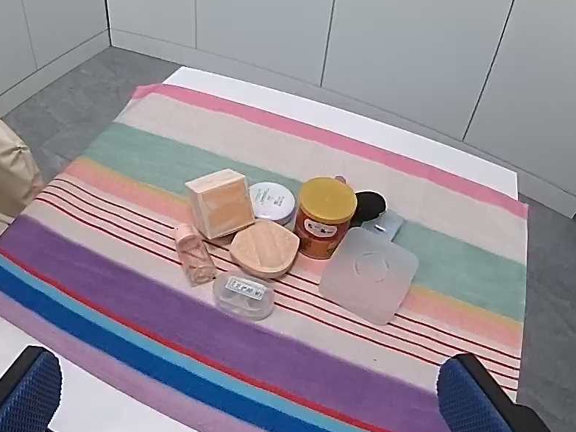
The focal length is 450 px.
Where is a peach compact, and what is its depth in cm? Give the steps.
Pixel: (263, 251)
Edges: (235, 234), (293, 263)
Span in the image = √((293 - 235)² + (263 - 234)²) = 65 px
Physical span ≈ 6.5 cm
Distance from the camera = focal length × physical span / span in the image = 450 × 6.5 / 65 = 45.0 cm
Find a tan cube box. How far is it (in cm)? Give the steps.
Pixel: (219, 203)
Edges: (213, 172), (227, 235)
Span in the image = √((227 - 213)² + (235 - 172)²) = 65 px
Physical span ≈ 6.3 cm
Distance from the camera = focal length × physical span / span in the image = 450 × 6.3 / 65 = 43.6 cm
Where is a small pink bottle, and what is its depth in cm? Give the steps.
Pixel: (193, 262)
Edges: (182, 224), (204, 283)
Span in the image = √((204 - 182)² + (283 - 224)²) = 63 px
Physical span ≈ 6.3 cm
Distance from the camera = focal length × physical span / span in the image = 450 × 6.3 / 63 = 45.0 cm
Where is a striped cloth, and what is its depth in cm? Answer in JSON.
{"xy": [127, 290], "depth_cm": 42.1}
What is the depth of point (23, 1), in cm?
123.3
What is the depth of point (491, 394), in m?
0.083
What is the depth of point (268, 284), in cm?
41.7
